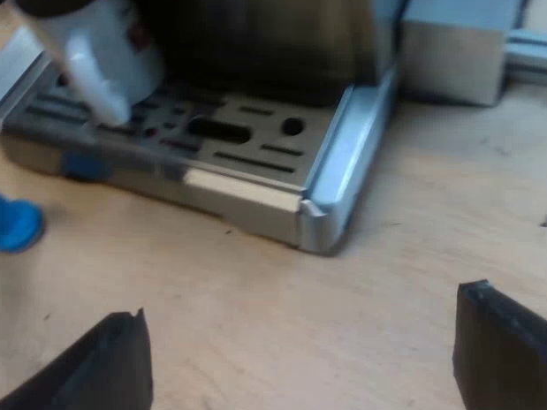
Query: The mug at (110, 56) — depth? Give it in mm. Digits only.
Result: 408
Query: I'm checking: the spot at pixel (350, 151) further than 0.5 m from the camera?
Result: no
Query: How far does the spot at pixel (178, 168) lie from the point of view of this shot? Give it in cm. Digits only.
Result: 41.4
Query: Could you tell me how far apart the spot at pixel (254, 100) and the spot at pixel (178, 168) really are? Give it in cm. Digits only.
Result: 8.2
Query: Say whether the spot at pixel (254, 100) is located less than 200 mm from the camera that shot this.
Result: no
